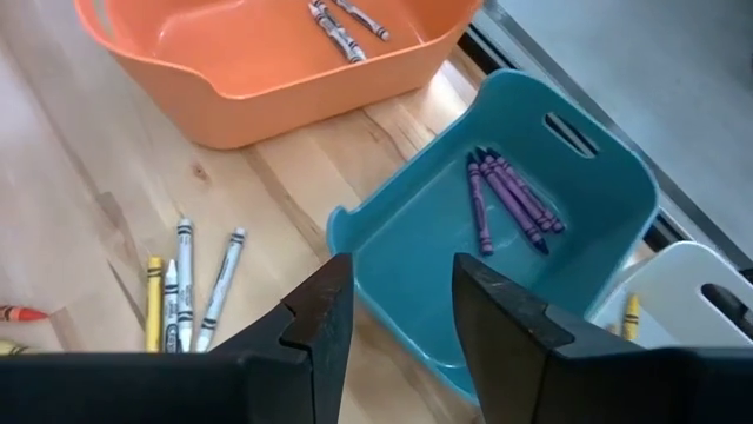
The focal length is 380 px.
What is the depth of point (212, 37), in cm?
34.3
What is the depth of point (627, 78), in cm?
162.5
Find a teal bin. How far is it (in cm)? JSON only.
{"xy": [408, 229], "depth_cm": 29.8}
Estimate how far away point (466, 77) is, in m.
0.372
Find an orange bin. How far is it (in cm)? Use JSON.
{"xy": [237, 63], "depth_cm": 33.6}
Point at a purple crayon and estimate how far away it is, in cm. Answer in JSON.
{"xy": [506, 196], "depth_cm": 31.5}
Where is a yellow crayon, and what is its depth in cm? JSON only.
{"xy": [155, 260], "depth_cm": 26.1}
